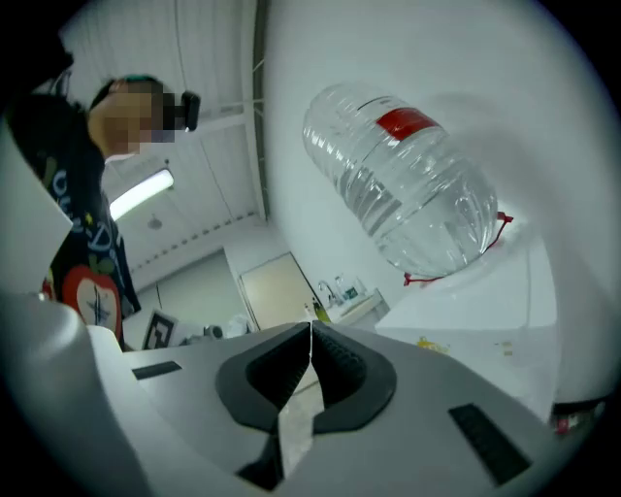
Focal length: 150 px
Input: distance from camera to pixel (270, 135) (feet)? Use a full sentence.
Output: Pixel (270, 135) is at a depth of 4.3 feet.
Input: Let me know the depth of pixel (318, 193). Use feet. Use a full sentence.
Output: From the lens, pixel (318, 193) is about 3.1 feet away.
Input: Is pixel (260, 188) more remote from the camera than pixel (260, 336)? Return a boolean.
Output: true
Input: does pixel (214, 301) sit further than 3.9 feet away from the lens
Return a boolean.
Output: true
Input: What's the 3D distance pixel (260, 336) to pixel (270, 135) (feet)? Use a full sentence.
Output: The Euclidean distance from pixel (260, 336) to pixel (270, 135) measures 5.8 feet.
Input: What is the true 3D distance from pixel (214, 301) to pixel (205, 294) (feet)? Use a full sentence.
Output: Measured in 3D, the distance from pixel (214, 301) to pixel (205, 294) is 0.8 feet.
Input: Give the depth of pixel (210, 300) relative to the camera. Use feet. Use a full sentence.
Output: The camera is separated from pixel (210, 300) by 7.4 feet.
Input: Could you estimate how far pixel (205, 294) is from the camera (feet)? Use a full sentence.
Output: Along the camera's viewing axis, pixel (205, 294) is 7.5 feet out.
